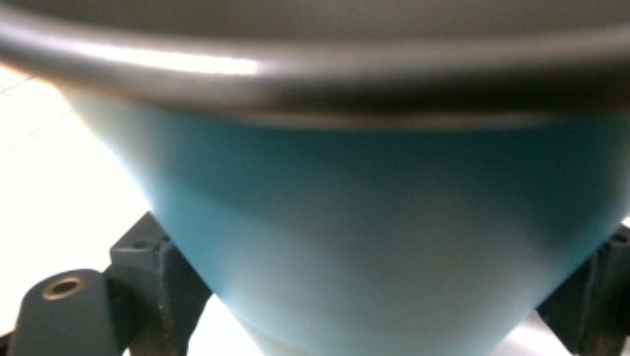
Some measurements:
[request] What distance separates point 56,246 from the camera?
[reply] Approximately 21.3 centimeters
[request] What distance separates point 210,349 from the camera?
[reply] Approximately 17.1 centimeters
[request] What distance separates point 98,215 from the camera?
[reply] Approximately 22.8 centimeters
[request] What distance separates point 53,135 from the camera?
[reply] Approximately 28.5 centimeters
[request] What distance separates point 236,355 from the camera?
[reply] Approximately 16.9 centimeters
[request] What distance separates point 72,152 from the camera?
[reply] Approximately 27.0 centimeters
